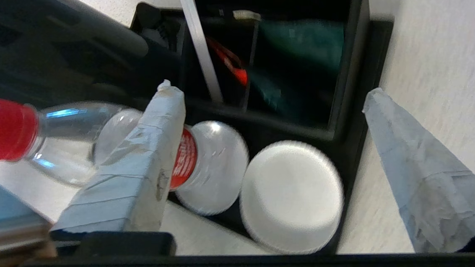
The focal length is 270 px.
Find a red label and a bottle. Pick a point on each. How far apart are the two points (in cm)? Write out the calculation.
Red label: at (187, 153), depth ~ 24.3 cm
Bottle: at (48, 136), depth ~ 15.4 cm
Difference in the image plane ~ 6.3 cm
Depth difference = 24.3 - 15.4 = 8.9 cm
Distance = sqrt(difference in the image plane**2 + depth difference**2) = sqrt(6.3**2 + 8.9**2) = 10.9 cm
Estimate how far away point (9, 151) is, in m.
0.141
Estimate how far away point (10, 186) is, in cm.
50.2
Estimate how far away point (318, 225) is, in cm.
25.1
